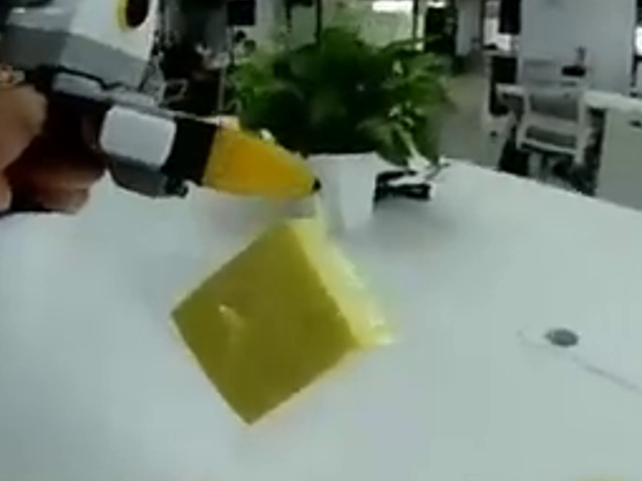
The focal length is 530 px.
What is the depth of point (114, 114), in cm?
20.1
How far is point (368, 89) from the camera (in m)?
0.760
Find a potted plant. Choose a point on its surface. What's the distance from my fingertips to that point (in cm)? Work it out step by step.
Where the fingertips would meet: at (429, 479), depth ≈ 12.8 cm
Potted plant: at (343, 101), depth ≈ 75.4 cm
Forward = object depth - fingertip depth = 75.4 - 12.8 = 62.6 cm
Right of the fingertips ≈ -7.2 cm
Down from the fingertips ≈ -29.1 cm
Straight-line distance = √(forward² + right² + down²) = √(62.6² + (-7.2)² + (-29.1)²) = 69.4 cm
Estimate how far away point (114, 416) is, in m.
0.432
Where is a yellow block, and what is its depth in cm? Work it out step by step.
Location: (283, 311)
Edges: (239, 255), (314, 378)
Apparent span = √((314 - 239)² + (378 - 255)²) = 144 px
Actual span ≈ 6.7 cm
Distance = focal length × actual span / apparent span = 530 × 6.7 / 144 = 24.7 cm
